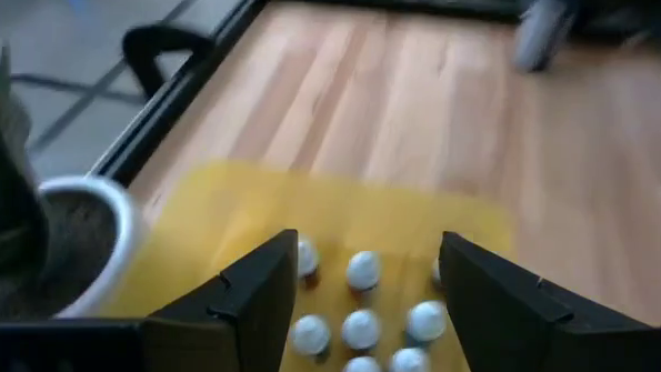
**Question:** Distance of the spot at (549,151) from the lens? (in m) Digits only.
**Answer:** 0.300

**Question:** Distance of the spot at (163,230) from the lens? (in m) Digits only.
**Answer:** 0.209

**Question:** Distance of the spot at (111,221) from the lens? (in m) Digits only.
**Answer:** 0.197

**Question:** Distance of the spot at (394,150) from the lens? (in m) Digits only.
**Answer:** 0.308

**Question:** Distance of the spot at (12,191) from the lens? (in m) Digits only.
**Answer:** 0.143

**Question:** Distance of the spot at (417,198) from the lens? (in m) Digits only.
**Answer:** 0.277

